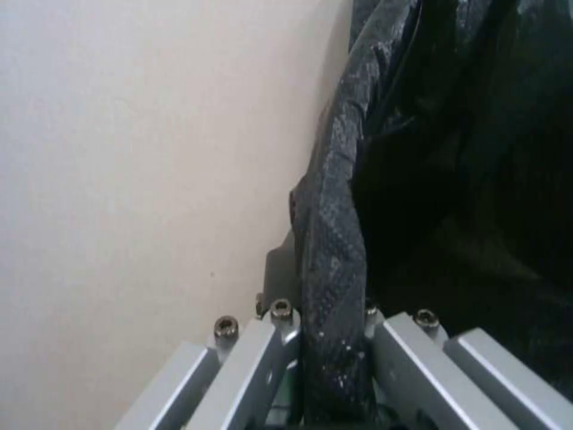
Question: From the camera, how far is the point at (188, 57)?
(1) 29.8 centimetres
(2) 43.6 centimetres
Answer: 1

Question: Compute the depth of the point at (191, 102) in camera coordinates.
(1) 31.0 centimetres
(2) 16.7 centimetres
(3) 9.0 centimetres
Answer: 1

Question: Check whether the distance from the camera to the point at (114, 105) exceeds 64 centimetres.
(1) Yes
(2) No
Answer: 2

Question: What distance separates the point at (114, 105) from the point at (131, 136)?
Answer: 2.7 centimetres

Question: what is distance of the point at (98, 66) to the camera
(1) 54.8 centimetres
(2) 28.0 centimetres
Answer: 2

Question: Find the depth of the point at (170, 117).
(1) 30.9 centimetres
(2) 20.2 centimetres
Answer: 1

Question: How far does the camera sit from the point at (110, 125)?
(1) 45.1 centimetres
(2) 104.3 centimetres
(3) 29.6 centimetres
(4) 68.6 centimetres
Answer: 3

